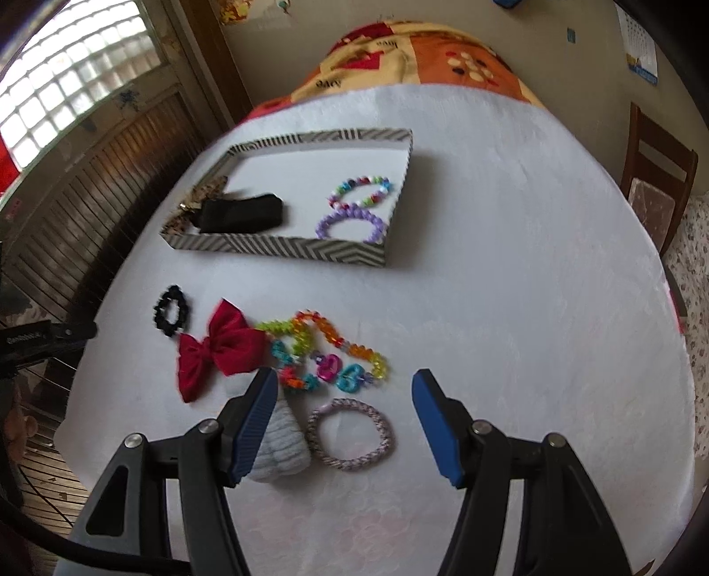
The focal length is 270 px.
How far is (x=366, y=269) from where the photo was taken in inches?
10.18

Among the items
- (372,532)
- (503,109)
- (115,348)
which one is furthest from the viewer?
(503,109)

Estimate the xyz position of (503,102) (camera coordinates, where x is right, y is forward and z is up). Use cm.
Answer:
(29.5, 32.8, 36.8)

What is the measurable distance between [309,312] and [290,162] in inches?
11.38

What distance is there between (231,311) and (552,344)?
0.961 feet

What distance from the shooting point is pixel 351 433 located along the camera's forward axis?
18.4 cm

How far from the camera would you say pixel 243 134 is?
1.497 feet

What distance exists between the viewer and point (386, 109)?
0.371m

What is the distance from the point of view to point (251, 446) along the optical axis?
0.248ft

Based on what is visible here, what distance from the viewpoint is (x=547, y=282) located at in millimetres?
210

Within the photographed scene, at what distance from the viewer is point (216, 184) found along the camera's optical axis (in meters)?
0.355

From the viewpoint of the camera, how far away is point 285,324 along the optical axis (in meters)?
0.236

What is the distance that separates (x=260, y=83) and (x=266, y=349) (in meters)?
0.889

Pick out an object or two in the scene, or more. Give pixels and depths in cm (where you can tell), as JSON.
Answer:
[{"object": "white scrunchie", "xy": [284, 448], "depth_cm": 15.8}, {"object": "purple bead bracelet", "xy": [350, 224]}, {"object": "striped tray", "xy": [284, 251], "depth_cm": 27.6}, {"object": "wooden chair", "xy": [658, 181]}, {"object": "red bow", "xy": [220, 352], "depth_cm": 22.1}, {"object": "multicolour bead bracelet", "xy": [361, 191]}]

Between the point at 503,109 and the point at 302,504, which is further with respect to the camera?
the point at 503,109

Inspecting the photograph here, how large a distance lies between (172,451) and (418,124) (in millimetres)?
479

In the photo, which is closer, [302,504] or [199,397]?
[302,504]

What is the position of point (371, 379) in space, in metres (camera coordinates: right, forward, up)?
(0.022, 0.203, -0.059)
